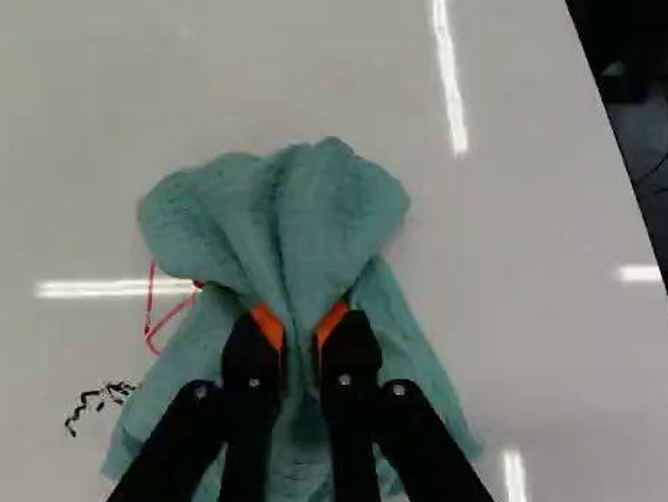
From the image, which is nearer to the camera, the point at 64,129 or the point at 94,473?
the point at 94,473

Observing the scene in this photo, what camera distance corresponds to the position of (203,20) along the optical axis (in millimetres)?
256

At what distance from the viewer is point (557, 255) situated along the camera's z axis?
23.5 cm

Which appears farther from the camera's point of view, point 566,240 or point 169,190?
point 566,240

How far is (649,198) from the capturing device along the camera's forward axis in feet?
3.79

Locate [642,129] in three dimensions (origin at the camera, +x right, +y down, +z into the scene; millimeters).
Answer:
(1004, -399, 1211)

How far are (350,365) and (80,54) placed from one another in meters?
0.30

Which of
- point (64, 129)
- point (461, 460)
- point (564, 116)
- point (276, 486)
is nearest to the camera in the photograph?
point (461, 460)

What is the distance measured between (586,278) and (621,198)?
65 mm

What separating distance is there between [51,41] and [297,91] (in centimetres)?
19.8

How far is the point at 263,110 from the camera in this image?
0.24 m

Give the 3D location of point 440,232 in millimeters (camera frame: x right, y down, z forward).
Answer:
(68, -12, 232)

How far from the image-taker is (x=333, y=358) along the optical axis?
13.8 centimetres

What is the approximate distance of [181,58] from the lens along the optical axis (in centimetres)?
24.6

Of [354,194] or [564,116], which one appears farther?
[564,116]

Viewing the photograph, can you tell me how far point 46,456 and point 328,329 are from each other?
18.0 cm

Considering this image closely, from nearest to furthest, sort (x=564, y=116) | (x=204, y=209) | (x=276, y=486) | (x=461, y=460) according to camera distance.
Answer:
(x=461, y=460), (x=276, y=486), (x=204, y=209), (x=564, y=116)

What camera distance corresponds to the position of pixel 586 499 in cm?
20.2

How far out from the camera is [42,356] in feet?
0.62

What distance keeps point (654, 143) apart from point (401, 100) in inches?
54.55

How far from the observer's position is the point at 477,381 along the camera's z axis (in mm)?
212

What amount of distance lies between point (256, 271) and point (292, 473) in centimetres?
9.7

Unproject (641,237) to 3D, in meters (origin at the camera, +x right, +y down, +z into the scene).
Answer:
(0.200, -0.009, 0.245)
